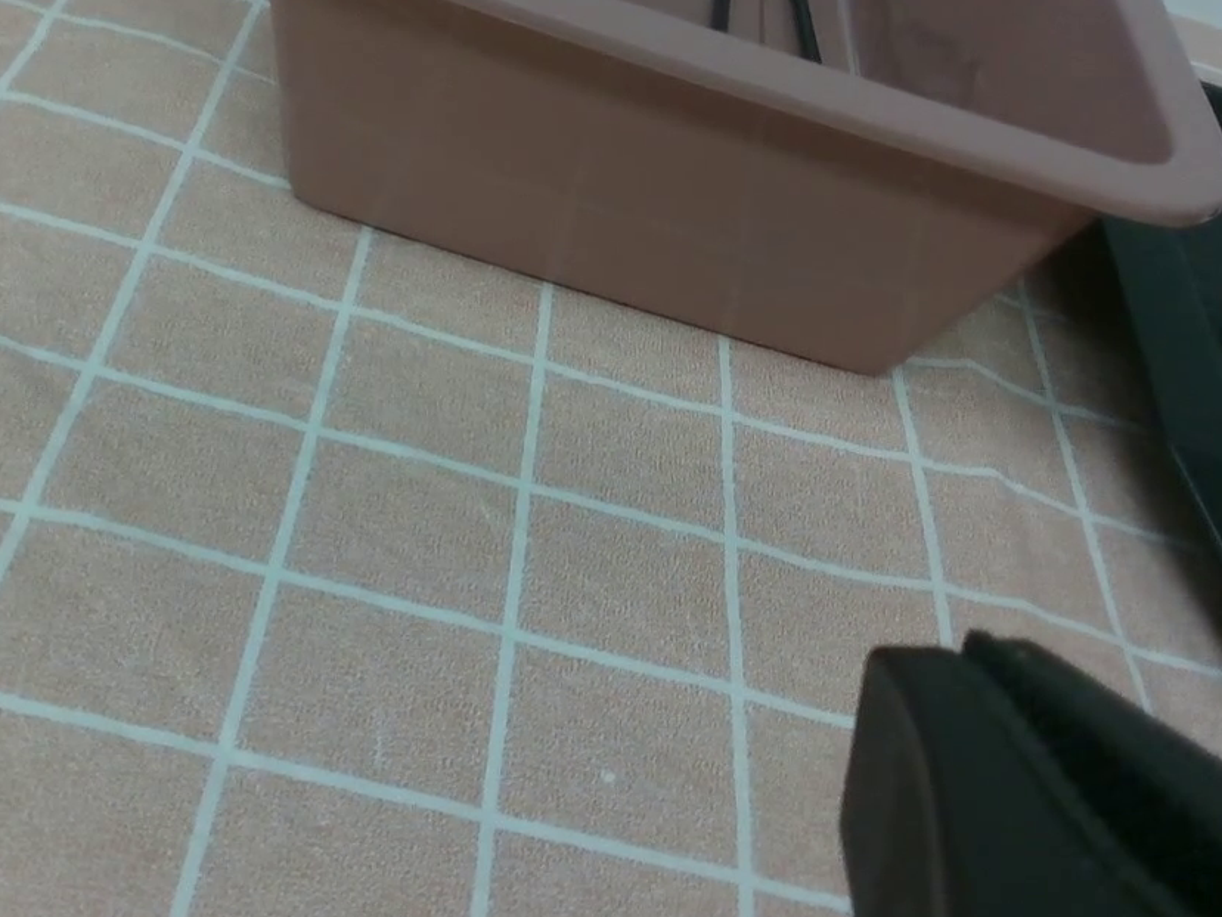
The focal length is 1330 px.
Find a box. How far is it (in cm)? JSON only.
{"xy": [672, 158], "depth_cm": 28.4}
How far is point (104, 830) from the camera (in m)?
0.211
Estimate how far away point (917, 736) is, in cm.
10.0
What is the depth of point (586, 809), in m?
0.236
